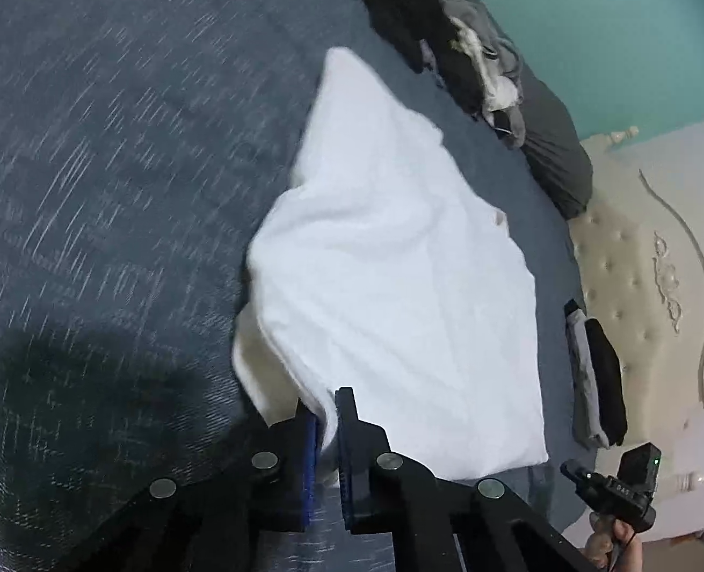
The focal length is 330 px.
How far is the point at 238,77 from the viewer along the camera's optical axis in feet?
0.54

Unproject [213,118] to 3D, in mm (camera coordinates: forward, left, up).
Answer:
(146, 69, 89)

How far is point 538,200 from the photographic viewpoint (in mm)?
893

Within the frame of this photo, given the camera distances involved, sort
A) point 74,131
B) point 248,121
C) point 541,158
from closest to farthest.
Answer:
point 74,131, point 248,121, point 541,158

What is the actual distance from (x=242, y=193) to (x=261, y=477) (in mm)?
128

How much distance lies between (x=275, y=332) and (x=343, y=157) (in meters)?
0.12

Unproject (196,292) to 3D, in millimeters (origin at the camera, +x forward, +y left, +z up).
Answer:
(122, 62, -2)

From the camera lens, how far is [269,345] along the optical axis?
12.7 centimetres

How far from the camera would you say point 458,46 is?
1.663 ft

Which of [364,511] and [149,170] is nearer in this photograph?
[364,511]

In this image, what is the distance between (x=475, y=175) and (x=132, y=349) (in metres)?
0.48

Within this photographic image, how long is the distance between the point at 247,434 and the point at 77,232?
0.10m

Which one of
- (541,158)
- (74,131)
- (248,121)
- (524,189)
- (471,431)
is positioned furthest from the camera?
(541,158)

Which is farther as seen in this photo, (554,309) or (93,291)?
(554,309)

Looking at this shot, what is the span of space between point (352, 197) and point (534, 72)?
1.25 metres

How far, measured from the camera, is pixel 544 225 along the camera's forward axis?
846mm

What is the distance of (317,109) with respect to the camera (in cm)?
19.8

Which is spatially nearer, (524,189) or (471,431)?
(471,431)

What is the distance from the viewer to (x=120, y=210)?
104 mm

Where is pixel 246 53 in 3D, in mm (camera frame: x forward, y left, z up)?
(174, 66, 158)

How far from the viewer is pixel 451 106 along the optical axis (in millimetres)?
499

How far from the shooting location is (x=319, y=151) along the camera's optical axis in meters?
0.19

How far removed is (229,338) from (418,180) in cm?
20.7
